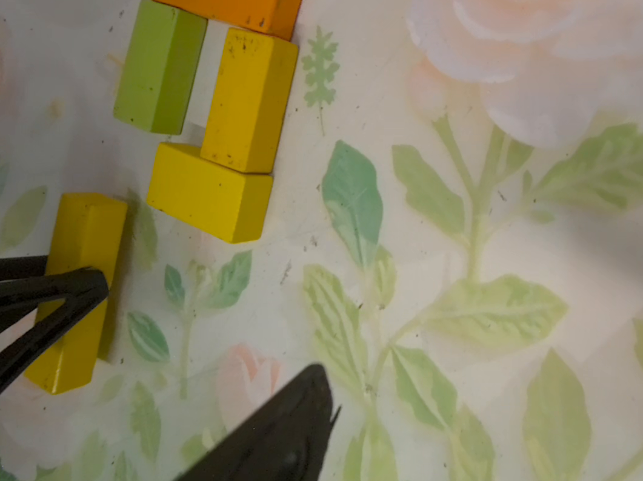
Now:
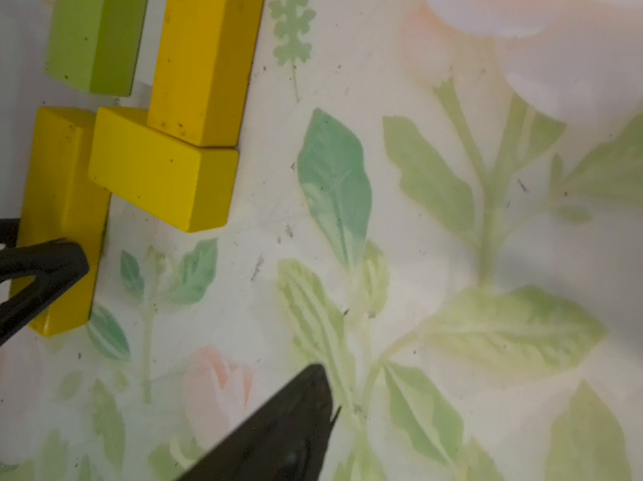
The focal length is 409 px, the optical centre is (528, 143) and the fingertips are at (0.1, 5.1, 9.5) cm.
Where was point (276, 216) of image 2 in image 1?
[303, 229]
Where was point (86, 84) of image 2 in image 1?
[148, 125]
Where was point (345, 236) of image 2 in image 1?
[361, 243]
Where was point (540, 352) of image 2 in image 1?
[518, 328]
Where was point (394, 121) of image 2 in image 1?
[401, 149]
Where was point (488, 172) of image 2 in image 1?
[475, 186]
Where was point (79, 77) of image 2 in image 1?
[143, 119]
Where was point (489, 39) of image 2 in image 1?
[475, 84]
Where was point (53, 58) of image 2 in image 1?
[121, 104]
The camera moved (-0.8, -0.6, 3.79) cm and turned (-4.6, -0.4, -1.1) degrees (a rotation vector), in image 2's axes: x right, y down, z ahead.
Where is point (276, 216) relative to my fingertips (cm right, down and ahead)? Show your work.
In image 1: (303, 229)
Lens distortion: small
With the camera's turn undone = (303, 229) rotated by (4.6, 0.4, 1.1) degrees = (308, 191)
Disparity in x = 308 - 276 = 32 px
Pixels from centre = 308 - 528 = -220 px
Depth = (focal length · move right - pixels from centre · move ahead) / disparity = (409 · (-0.8) - (-220) · 3.79) / 32 = (-327.2 - (-833.8)) / 32 = 506.6 / 32 = 15.8 cm
Right of the camera ≈ -9.8 cm
Down from the camera ≈ 2.6 cm
From the fingertips = (right, down, depth) - fingertips = (-9.8, 2.6, 15.8) - (0.1, 5.1, 9.5) = (-9.9, -2.5, 6.3) cm
Between the fingers? no
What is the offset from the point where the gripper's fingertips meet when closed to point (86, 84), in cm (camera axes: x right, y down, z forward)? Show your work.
In image 1: (148, 125)
Lens distortion: small
With the camera's turn undone = (148, 125) rotated by (4.6, 0.4, 1.1) degrees = (151, 85)
Disparity in x = 151 - 86 = 65 px
Pixels from centre = 151 - 528 = -377 px
Depth = (focal length · move right - pixels from centre · move ahead) / disparity = (409 · (-0.8) - (-377) · 3.79) / 65 = (-327.2 - (-1428.83)) / 65 = 1101.63 / 65 = 16.9 cm
Right of the camera ≈ -18.4 cm
Down from the camera ≈ -2.3 cm
From the fingertips = (right, down, depth) - fingertips = (-18.4, -2.3, 16.9) - (0.1, 5.1, 9.5) = (-18.5, -7.4, 7.4) cm
Between the fingers? no
